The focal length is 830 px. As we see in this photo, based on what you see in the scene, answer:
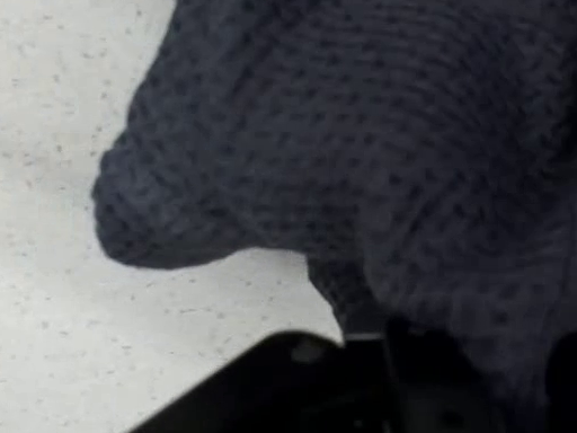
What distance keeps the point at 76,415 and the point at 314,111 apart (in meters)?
0.301

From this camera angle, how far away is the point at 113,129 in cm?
29.8

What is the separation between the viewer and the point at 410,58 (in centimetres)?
12.2

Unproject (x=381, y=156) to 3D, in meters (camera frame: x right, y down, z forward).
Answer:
(0.013, -0.009, 0.118)

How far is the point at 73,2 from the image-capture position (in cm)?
27.2

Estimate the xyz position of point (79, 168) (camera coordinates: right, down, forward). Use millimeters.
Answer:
(-78, -18, 308)

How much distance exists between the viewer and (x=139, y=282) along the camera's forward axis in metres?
0.337

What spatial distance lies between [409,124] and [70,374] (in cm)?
28.9

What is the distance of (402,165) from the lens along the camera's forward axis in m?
0.117

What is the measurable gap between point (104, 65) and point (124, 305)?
10.8 cm

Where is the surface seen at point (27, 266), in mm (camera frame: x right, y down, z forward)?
(-105, 20, 335)

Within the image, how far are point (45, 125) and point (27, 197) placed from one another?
34mm

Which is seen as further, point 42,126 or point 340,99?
point 42,126

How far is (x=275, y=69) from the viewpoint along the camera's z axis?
127 millimetres

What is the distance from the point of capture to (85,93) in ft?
0.953

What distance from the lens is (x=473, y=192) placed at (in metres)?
0.118

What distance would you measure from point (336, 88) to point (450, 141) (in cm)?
1.9

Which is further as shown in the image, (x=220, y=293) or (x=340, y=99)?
(x=220, y=293)

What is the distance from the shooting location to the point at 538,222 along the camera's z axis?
12.3 cm
